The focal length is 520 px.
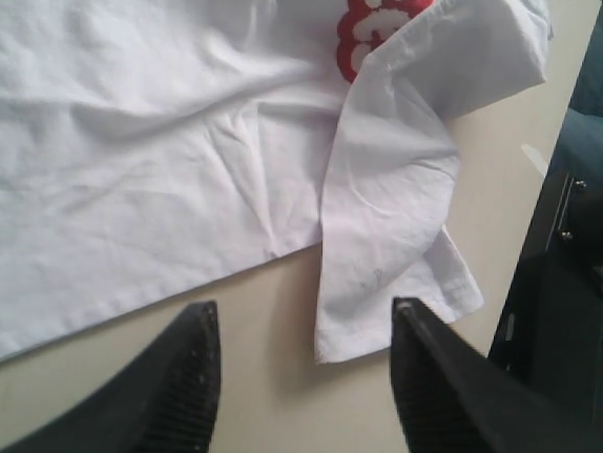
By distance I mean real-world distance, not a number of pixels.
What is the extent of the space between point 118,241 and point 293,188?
11.7cm

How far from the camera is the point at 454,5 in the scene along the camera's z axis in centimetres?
32.7

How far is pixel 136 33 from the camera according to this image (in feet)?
0.955

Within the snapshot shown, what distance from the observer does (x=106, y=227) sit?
0.264 m

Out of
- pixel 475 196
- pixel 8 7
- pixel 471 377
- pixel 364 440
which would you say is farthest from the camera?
pixel 475 196

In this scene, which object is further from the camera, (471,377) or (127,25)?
(127,25)

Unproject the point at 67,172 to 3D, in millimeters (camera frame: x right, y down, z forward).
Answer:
(-117, -27, 258)

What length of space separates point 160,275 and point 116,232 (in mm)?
32

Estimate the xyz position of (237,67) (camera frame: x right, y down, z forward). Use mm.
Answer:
(-41, -103, 333)

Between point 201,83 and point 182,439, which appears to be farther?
point 201,83

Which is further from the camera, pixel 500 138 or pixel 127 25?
pixel 500 138

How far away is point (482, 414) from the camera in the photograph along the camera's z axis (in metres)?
0.073

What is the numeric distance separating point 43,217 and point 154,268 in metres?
0.059

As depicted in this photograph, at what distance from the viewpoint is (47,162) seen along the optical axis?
25.3cm

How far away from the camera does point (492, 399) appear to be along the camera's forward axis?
0.252 feet

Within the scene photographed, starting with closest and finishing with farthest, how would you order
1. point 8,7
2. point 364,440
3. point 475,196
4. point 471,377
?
point 471,377, point 8,7, point 364,440, point 475,196

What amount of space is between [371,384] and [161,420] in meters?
0.281

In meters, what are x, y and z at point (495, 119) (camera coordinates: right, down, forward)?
(0.189, -0.105, 0.504)

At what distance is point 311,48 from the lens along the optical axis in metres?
0.368

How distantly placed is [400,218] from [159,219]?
0.168 m

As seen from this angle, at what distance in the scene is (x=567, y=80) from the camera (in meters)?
0.615

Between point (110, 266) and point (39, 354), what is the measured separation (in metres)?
0.050

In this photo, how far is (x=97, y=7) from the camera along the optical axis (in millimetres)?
281
